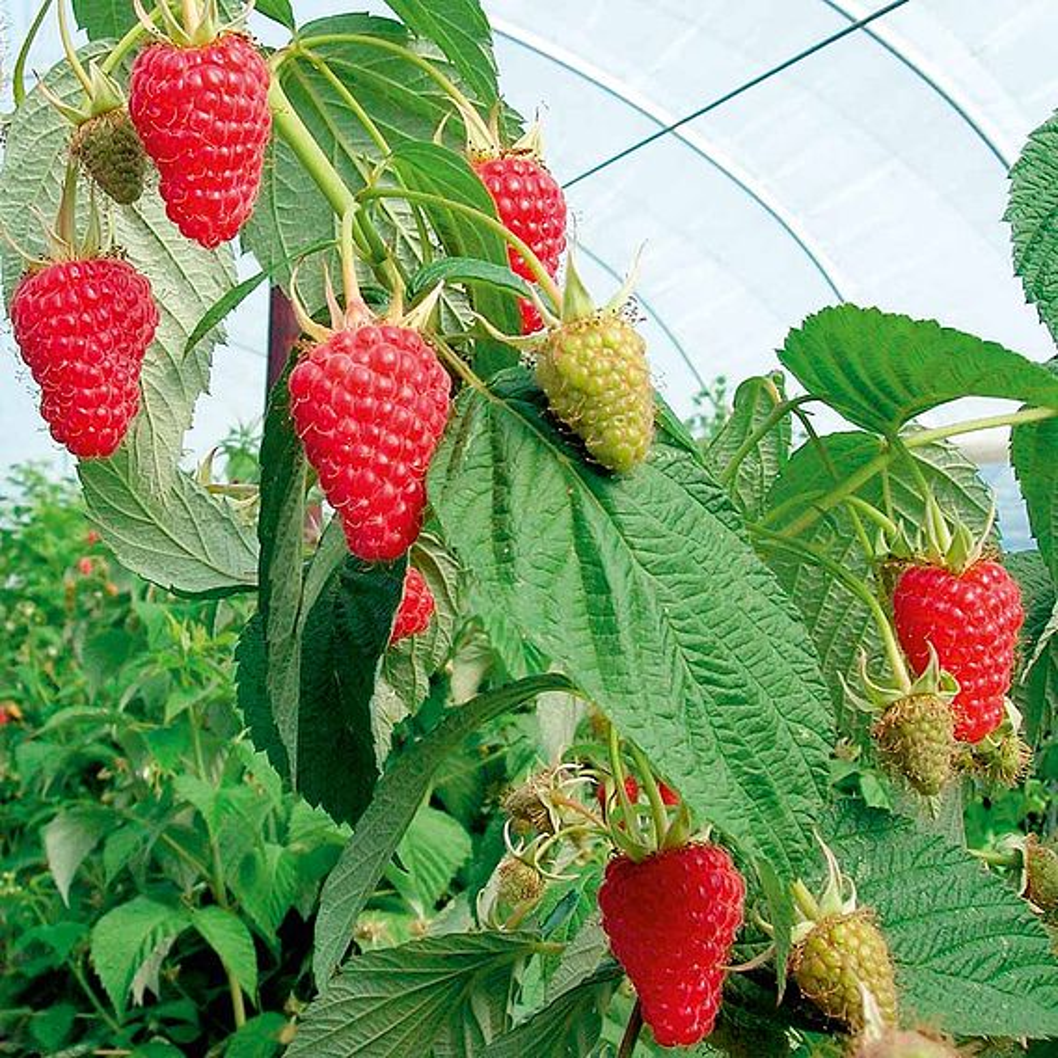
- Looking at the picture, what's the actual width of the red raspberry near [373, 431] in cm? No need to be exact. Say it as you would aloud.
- Two centimetres
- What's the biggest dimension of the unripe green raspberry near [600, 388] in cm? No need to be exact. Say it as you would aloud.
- Two centimetres
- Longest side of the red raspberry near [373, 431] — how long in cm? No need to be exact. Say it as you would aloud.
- Three centimetres
